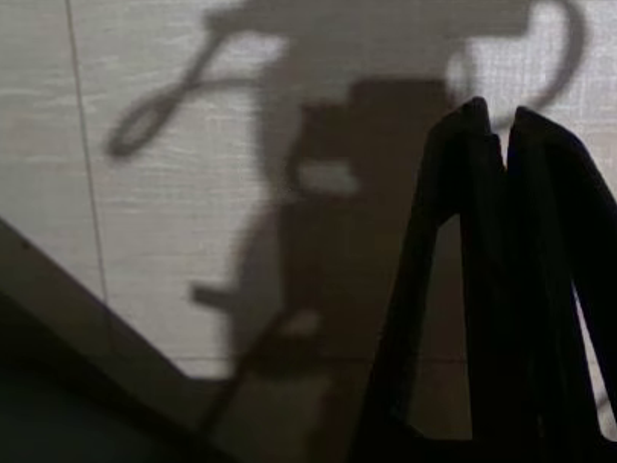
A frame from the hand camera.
Find the depth of point (194, 264).
a: 20.6 inches b: 95.2 inches c: 57.2 inches d: 34.3 inches
a
How big is the depth gap between point (340, 357) and point (430, 87)?
a: 2.8 inches b: 1.8 inches
a
Is point (390, 44) less than 10 inches out from the lens?
a: Yes b: No
b
What distance is point (102, 392) from the camera at?
a: 44.7 inches b: 22.2 inches
b
What is the depth value of point (124, 239)?
a: 20.6 inches b: 32.7 inches
a
Measure how far point (340, 357) and point (194, 264) are from each other.
a: 6.6 inches b: 3.6 inches
b
Estimate the camera's range to point (171, 299).
a: 21.0 inches b: 36.1 inches
a
